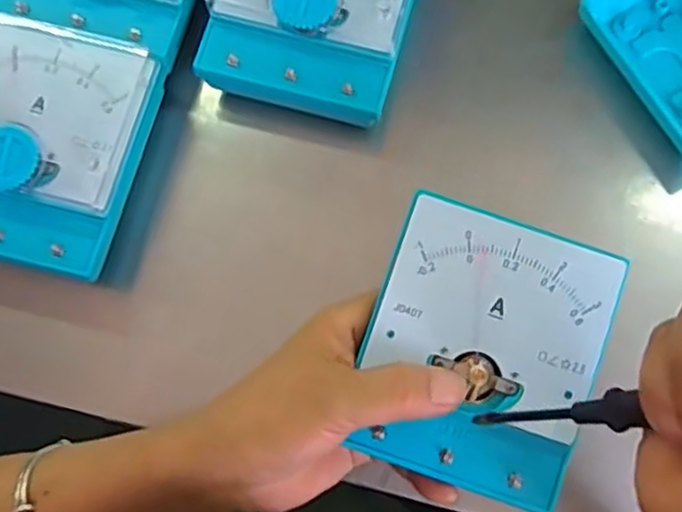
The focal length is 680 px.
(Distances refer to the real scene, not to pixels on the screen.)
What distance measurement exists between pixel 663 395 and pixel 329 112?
0.725 feet

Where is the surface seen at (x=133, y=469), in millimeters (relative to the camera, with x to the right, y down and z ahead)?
(-84, 87, 290)

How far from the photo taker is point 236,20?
13.84 inches

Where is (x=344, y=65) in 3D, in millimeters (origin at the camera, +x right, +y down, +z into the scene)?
(2, -96, 346)

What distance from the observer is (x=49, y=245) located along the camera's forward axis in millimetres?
337

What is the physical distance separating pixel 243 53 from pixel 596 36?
0.19 metres

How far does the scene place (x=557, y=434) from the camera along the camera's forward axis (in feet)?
0.90

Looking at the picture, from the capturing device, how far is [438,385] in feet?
0.88

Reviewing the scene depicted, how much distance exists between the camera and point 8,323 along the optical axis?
924 mm

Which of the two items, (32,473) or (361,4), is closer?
(32,473)

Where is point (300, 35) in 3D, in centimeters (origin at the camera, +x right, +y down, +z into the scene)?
(-1.9, -11.1, 34.7)

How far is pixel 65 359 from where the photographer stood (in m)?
0.96

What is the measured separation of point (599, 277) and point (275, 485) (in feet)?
0.52

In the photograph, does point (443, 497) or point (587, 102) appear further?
point (587, 102)

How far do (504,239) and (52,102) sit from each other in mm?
228

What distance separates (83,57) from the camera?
34.9cm

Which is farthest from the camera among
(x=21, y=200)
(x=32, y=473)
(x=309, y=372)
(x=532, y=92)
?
(x=532, y=92)

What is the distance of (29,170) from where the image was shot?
13.04 inches

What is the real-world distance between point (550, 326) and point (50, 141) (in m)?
0.25

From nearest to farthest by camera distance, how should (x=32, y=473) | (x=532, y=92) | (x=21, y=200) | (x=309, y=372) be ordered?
(x=309, y=372) → (x=32, y=473) → (x=21, y=200) → (x=532, y=92)

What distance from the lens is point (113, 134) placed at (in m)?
0.34

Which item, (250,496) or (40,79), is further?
(40,79)

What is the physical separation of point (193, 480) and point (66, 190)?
5.89 inches
